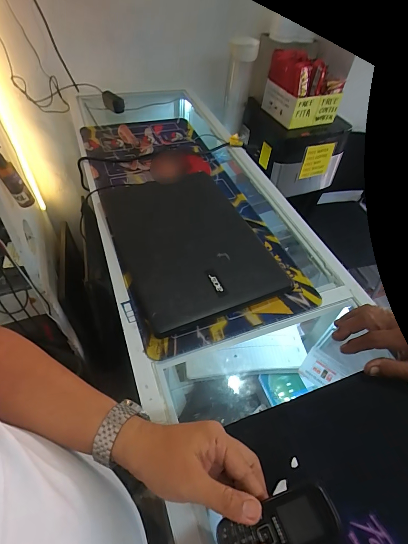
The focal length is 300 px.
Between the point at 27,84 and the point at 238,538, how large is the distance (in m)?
1.127

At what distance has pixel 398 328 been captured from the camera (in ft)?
1.359

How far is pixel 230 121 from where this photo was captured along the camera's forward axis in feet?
3.442

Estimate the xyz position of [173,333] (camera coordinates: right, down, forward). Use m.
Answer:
(-0.043, 0.087, 0.428)

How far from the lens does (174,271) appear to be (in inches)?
19.78

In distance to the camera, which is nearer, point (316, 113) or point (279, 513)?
point (279, 513)

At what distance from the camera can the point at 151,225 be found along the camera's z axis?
0.554 meters

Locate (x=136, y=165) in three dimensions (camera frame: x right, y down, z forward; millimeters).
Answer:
(-157, -248, 698)

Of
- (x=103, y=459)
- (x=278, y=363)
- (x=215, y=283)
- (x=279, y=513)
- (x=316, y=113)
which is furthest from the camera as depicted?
(x=316, y=113)

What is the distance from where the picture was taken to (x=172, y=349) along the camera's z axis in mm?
431

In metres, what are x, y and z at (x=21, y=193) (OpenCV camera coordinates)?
(-0.423, -0.182, 0.697)

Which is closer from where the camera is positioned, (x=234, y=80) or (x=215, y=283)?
(x=215, y=283)

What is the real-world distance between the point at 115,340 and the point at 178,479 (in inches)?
39.32

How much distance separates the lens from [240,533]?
266 mm

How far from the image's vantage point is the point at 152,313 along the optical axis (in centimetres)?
43.3

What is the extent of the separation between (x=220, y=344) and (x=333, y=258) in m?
0.271

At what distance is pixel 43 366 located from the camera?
1.137 ft

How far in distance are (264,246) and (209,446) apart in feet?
1.209

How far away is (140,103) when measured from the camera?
3.232ft

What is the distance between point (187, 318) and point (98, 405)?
0.159m

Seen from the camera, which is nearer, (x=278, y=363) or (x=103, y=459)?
(x=103, y=459)

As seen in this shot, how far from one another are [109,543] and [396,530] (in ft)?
1.021

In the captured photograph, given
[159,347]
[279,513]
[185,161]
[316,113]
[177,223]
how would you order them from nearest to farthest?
[279,513] → [159,347] → [177,223] → [185,161] → [316,113]
